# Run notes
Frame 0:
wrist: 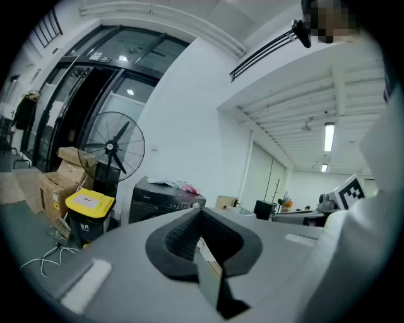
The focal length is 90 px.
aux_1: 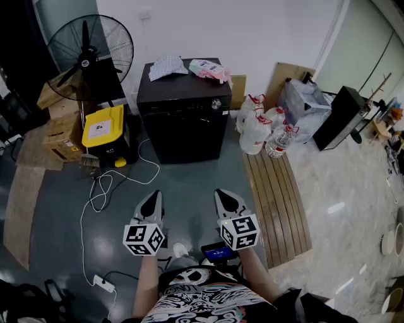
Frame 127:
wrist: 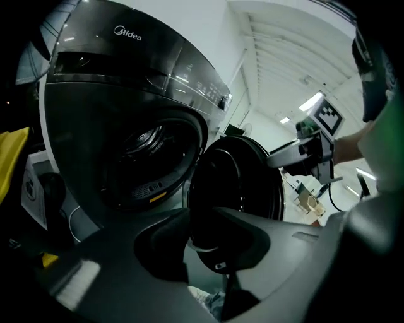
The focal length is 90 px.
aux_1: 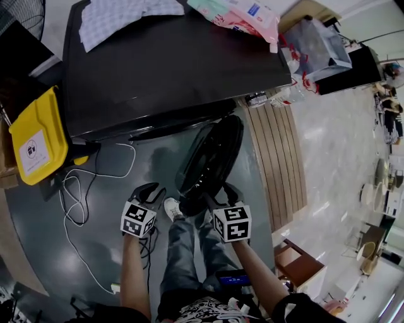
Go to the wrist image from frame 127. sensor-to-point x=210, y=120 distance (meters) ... 0.38
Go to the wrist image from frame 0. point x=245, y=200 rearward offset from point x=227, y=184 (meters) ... 0.52
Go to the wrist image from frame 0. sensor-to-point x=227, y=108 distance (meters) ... 1.69
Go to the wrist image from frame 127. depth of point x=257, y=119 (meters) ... 4.36
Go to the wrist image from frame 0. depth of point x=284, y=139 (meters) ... 2.34
